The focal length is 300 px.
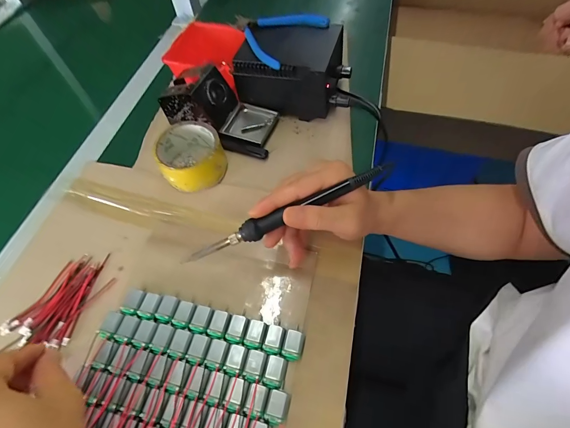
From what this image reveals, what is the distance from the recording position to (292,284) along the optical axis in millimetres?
341

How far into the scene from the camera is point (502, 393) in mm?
281

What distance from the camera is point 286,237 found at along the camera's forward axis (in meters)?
0.311

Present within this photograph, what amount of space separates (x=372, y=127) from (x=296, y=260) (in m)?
0.269

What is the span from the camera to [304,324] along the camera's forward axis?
1.056ft

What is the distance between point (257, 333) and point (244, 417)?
7.1 cm

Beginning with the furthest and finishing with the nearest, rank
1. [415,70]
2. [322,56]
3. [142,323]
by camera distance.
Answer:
[415,70] > [322,56] > [142,323]

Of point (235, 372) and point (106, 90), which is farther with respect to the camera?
point (106, 90)

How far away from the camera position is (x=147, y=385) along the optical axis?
28.5 centimetres

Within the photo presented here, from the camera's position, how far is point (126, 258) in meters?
0.365

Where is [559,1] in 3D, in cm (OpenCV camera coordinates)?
(95.8, -73.9, 105.9)

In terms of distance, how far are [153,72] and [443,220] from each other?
68.7 centimetres

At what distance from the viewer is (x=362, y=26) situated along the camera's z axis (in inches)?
26.98

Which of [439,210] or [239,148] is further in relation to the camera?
[239,148]

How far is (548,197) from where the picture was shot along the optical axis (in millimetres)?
320

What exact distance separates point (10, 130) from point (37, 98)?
12.7 cm

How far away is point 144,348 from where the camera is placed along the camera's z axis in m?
0.301

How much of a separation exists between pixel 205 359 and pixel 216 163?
0.234 metres

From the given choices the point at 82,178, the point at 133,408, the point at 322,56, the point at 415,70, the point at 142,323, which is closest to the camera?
the point at 133,408

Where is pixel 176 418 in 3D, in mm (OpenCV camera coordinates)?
(-97, 182, 270)

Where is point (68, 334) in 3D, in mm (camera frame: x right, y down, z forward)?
(-230, 128, 322)

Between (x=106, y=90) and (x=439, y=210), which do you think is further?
(x=106, y=90)

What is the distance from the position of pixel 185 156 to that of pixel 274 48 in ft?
0.770
